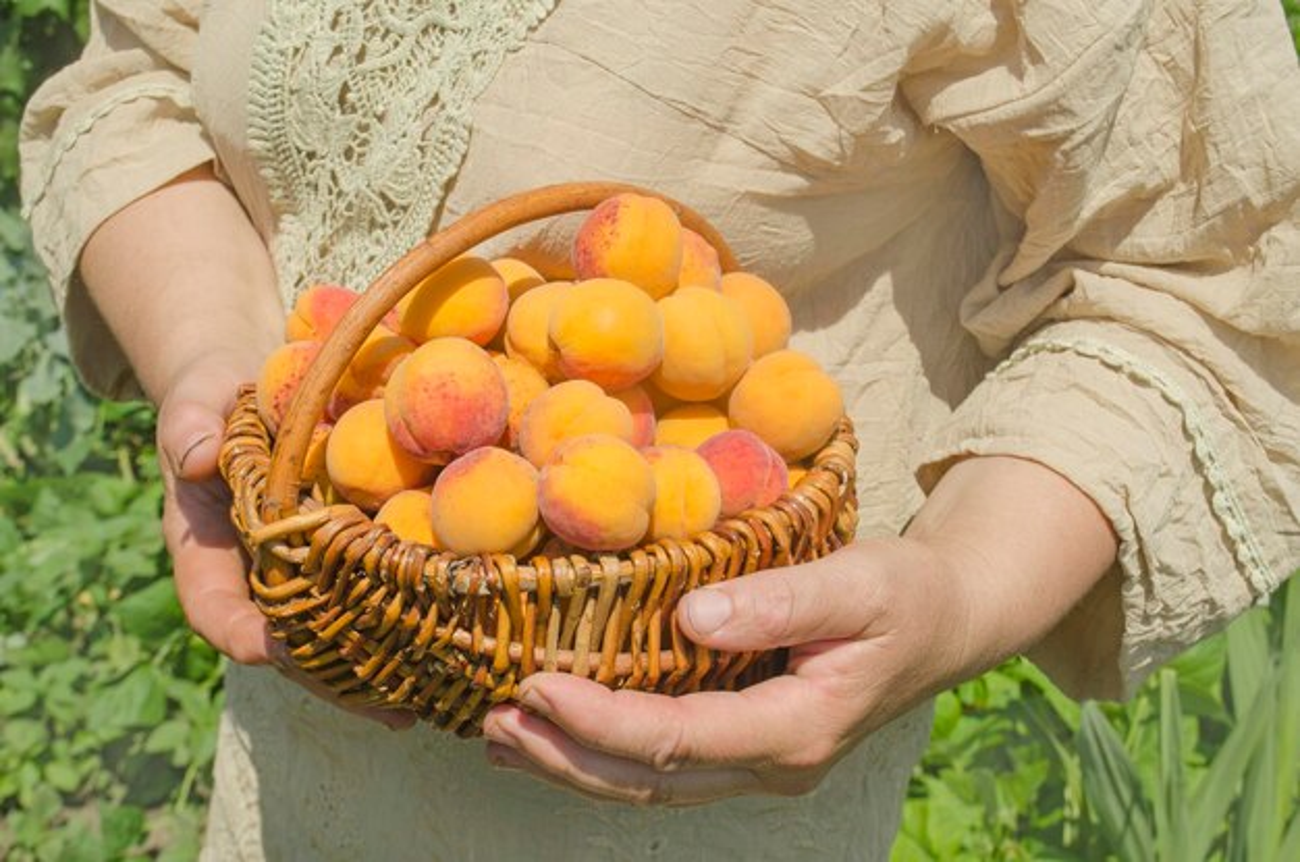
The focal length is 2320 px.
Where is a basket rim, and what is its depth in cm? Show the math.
Location: (501, 566)
Edges: (239, 516), (850, 497)
Size in pixels = √((850 - 239)² + (516 - 497)²) = 611 px
Physical size ≈ 25.3 cm
Depth = focal length × physical size / size in pixels = 2320 × 25.3 / 611 = 96.1 cm
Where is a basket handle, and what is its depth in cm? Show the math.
Location: (403, 283)
Edges: (262, 503), (624, 183)
Size in pixels = √((624 - 262)² + (503 - 183)²) = 483 px
Physical size ≈ 20.0 cm
Depth = focal length × physical size / size in pixels = 2320 × 20.0 / 483 = 96.1 cm
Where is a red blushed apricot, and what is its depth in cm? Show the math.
Location: (445, 399)
Edges: (393, 437), (495, 366)
Size in pixels = √((495 - 393)² + (437 - 366)²) = 124 px
Physical size ≈ 5.2 cm
Depth = focal length × physical size / size in pixels = 2320 × 5.2 / 124 = 97.3 cm
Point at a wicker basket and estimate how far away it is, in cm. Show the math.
Location: (489, 601)
Edges: (233, 520), (837, 545)
Size in pixels = √((837 - 233)² + (545 - 520)²) = 605 px
Physical size ≈ 25.1 cm
Depth = focal length × physical size / size in pixels = 2320 × 25.1 / 605 = 96.3 cm
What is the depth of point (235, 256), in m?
1.185
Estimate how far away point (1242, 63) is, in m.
1.033
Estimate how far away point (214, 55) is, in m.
1.121
